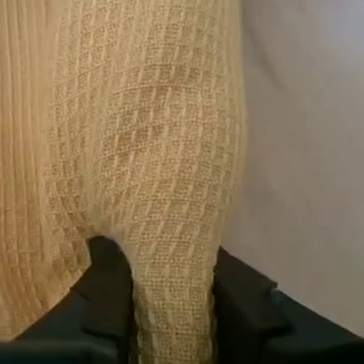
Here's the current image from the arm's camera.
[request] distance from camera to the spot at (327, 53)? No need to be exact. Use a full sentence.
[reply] The spot at (327, 53) is at a depth of 15 cm.
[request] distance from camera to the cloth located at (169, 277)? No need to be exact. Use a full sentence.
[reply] The cloth located at (169, 277) is at a depth of 8 cm.
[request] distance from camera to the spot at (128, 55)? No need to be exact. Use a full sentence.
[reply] The spot at (128, 55) is at a depth of 10 cm.
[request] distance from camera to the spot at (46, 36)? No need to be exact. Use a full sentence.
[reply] The spot at (46, 36) is at a depth of 13 cm.
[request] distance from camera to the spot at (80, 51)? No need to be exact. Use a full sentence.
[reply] The spot at (80, 51) is at a depth of 11 cm.
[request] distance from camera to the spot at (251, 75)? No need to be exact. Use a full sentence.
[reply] The spot at (251, 75) is at a depth of 15 cm.
